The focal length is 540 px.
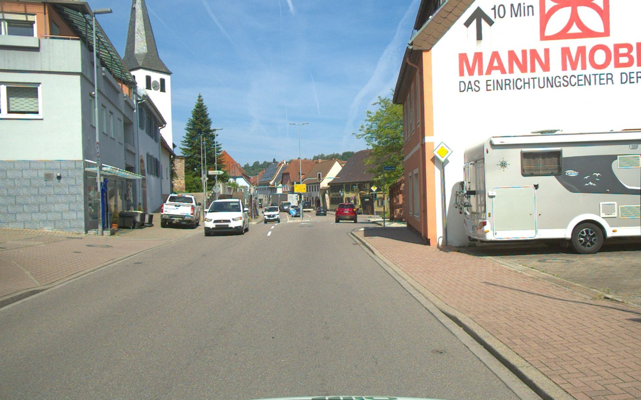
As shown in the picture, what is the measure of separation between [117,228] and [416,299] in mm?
21227

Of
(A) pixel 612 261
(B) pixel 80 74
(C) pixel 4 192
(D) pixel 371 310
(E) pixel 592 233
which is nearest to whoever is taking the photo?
(D) pixel 371 310

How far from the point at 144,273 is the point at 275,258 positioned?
3480 millimetres

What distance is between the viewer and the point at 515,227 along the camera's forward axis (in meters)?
13.3

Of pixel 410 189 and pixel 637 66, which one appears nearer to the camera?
pixel 637 66

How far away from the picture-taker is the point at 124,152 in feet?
97.5

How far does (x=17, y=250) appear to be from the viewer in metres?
14.8

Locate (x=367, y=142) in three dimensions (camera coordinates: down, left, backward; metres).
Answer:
(-4.00, -3.20, -41.38)

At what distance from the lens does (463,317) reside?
6627 mm

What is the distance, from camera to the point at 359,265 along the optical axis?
1271cm

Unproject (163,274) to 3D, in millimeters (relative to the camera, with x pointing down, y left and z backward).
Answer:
(1590, 3453, -11500)

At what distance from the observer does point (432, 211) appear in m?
15.9

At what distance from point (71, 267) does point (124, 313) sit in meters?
6.17

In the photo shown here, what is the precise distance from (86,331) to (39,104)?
16.6m

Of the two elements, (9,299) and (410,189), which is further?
(410,189)

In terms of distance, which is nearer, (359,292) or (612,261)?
(359,292)

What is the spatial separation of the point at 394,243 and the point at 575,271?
7.95 metres

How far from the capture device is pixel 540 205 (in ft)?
43.5

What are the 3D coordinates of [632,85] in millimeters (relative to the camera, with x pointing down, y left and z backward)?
(-3125, -9029, -15854)

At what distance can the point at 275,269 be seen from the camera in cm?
1178

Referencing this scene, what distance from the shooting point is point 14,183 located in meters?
19.6

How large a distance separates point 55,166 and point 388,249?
42.0 ft

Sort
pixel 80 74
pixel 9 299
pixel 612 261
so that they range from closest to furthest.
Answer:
pixel 9 299 → pixel 612 261 → pixel 80 74
